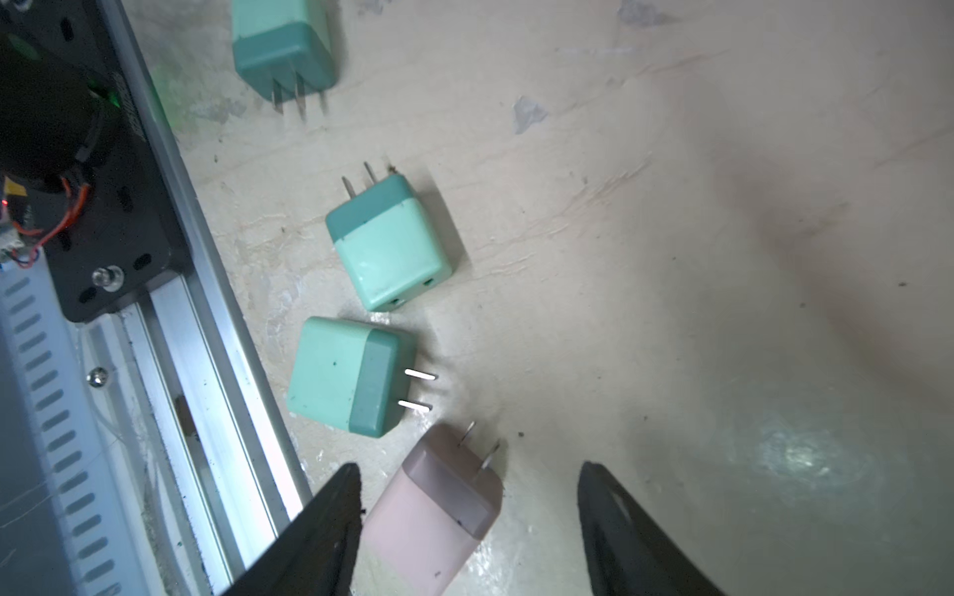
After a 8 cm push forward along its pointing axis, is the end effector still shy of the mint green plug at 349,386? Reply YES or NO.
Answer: NO.
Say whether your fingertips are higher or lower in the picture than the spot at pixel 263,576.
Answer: Higher.
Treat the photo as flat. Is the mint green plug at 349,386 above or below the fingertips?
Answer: Above.
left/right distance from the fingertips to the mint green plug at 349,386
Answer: Left by 2.0 in.
